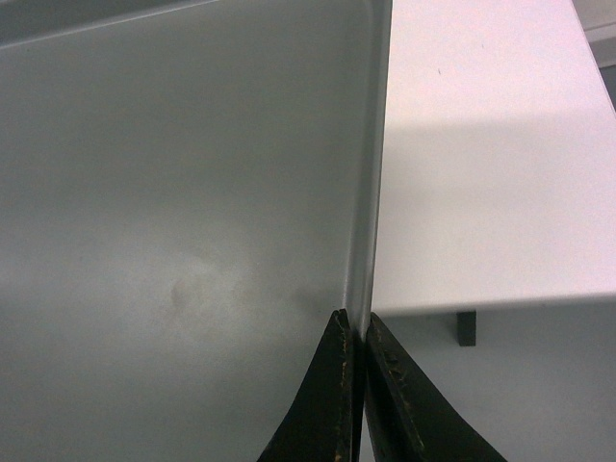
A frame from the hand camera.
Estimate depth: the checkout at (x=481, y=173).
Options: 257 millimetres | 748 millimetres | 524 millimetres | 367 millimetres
257 millimetres
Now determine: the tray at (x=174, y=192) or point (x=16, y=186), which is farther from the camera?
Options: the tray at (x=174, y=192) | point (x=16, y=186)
point (x=16, y=186)
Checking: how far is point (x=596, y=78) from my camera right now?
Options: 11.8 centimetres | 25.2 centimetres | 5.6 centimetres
25.2 centimetres
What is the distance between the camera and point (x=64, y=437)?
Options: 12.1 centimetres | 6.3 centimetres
12.1 centimetres
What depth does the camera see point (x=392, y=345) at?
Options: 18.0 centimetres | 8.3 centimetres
8.3 centimetres
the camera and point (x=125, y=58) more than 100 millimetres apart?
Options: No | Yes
Yes
